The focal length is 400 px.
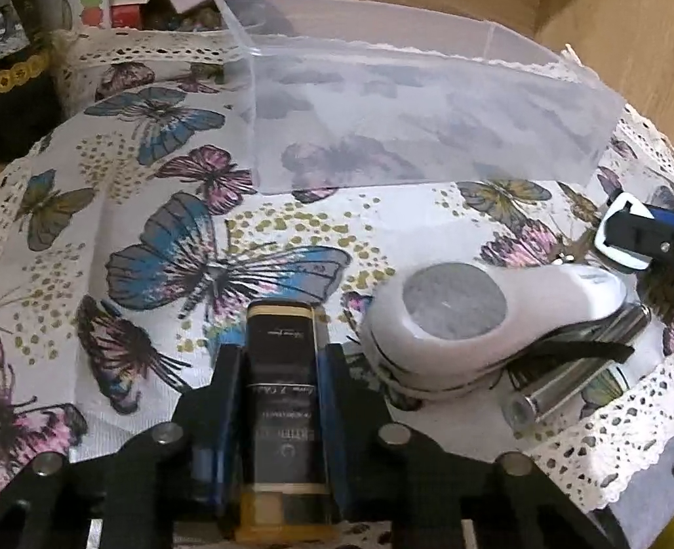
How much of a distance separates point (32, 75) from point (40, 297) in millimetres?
165

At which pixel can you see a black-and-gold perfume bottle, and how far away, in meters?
(283, 396), 0.098 meters

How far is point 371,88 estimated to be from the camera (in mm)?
162

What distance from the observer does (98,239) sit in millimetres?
149

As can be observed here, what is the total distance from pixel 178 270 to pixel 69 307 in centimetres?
4.6

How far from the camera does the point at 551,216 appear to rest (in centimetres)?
21.9

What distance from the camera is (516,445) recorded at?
0.119m

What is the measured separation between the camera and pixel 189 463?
6.7 cm

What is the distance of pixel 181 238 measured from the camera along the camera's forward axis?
160 mm

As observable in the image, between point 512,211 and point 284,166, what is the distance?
0.132 metres

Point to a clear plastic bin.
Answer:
(413, 114)

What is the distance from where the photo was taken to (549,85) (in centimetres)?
18.7

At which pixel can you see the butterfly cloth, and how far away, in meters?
[152,199], 0.172 meters

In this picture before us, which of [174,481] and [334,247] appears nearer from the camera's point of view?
[174,481]

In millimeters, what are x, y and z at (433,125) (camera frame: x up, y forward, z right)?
(73, 189, 50)

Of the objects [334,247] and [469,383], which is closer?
[469,383]

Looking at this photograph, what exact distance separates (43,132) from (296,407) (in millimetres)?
246

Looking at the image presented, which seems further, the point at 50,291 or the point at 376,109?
the point at 376,109

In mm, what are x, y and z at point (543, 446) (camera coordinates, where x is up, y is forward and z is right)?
(-60, 119, 74)

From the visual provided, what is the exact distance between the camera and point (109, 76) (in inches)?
9.53
